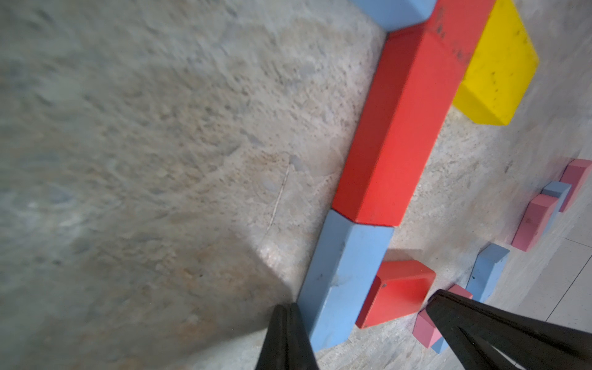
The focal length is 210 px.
The surface at <293, 192> sits 73 mm from the camera.
Taking depth into account, the surface at <266, 299> and the surface at <311, 198> are 42 mm apart.
The real-world distance between the surface at <431, 308> and the surface at <523, 233> is approximately 180 mm.
For the surface at <311, 198> versus the surface at <80, 192>, the deeper object is the surface at <311, 198>.
Measured point to point, the surface at <80, 192> and the surface at <402, 336> are 222 mm apart.
In camera coordinates, the surface at <266, 299> has a depth of 83 mm.
Checking the surface at <402, 336> against the surface at <431, 308>, the farther from the camera turns out to be the surface at <402, 336>.
